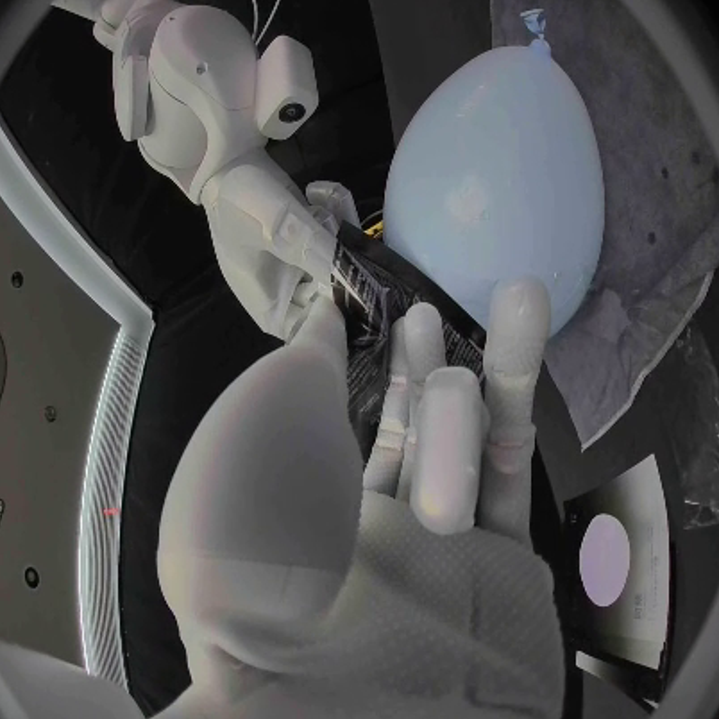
Checking the spot at [498, 247] against the spot at [176, 201], the farther from the camera turns out to be the spot at [176, 201].
Between the spot at [170, 328] and the spot at [487, 219], the greater distance from the camera belongs to the spot at [170, 328].
Measured point to point, the spot at [498, 247] and the spot at [176, 201] are 1.26 metres apart.
Looking through the camera, the spot at [415, 201] is about 0.14 metres away.
In this image, the depth of the spot at [315, 126] is roughly 0.82 metres.
